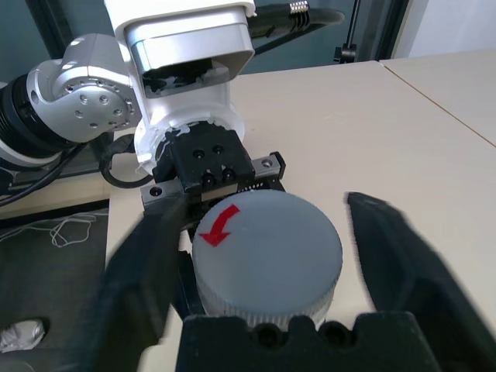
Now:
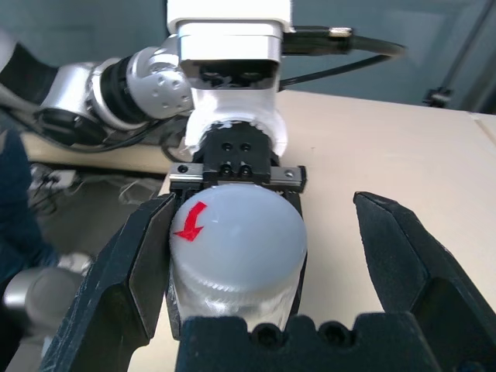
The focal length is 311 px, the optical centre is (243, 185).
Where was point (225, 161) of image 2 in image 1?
[205, 170]
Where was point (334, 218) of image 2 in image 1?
[301, 194]
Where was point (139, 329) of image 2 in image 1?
on the gripper
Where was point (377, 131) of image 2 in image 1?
[307, 98]
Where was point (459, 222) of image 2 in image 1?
[409, 163]
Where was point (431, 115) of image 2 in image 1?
[347, 70]
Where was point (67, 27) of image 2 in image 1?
out of view
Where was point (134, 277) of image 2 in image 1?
on the gripper
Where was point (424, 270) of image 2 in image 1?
on the gripper
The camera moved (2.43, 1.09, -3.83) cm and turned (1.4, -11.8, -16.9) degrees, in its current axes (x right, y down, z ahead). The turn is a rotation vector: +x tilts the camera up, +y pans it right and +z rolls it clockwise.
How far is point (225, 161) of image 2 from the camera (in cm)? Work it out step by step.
Match in image 1: (205, 170)
Lens distortion: small
Corrected for the turn = (205, 170) rotated by (-1.4, 11.8, 16.9) degrees = (273, 177)
Parallax in x = 273 - 225 = 48 px
Pixels from centre = 273 - 243 = 30 px
Depth = (focal length * move right - pixels from centre * move ahead) / parallax = (311 * 2.43 - 30 * (-3.83)) / 48 = (755.73 - (-114.9)) / 48 = 870.63 / 48 = 18.1 cm
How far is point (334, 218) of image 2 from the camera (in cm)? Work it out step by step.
Match in image 1: (301, 194)
Lens distortion: small
Corrected for the turn = (301, 194) rotated by (-1.4, 11.8, 16.9) degrees = (363, 230)
Parallax in x = 363 - 334 = 29 px
Pixels from centre = 363 - 243 = 120 px
Depth = (focal length * move right - pixels from centre * move ahead) / parallax = (311 * 2.43 - 120 * (-3.83)) / 29 = (755.73 - (-459.6)) / 29 = 1215.33 / 29 = 41.9 cm
